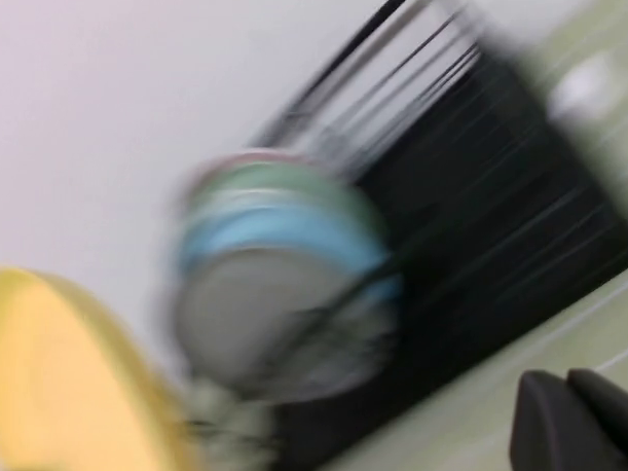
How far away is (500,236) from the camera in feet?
1.660

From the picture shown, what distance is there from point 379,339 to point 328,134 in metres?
0.290

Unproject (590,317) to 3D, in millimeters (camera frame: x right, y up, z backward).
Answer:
(198, -59, -450)

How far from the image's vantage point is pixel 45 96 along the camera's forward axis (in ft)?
2.222

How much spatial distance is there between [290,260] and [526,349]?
0.644 ft

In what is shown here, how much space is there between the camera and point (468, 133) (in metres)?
0.612

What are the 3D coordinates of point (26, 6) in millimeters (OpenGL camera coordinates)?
(-282, 224, -620)

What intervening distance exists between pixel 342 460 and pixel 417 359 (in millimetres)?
131

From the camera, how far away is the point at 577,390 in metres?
0.105

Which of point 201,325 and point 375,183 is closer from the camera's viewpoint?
point 201,325

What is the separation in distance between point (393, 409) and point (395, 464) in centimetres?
5.0

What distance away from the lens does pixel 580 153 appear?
48.8cm

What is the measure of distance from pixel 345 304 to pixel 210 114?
30.9cm

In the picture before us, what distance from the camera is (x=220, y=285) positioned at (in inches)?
20.01

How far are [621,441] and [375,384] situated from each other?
1.537 ft

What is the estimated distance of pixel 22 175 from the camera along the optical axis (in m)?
0.733

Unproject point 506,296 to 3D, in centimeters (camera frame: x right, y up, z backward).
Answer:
(15.0, -4.8, -48.8)

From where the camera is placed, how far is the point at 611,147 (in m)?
0.510

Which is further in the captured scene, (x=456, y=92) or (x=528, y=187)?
(x=456, y=92)

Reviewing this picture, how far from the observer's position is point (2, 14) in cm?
62.3
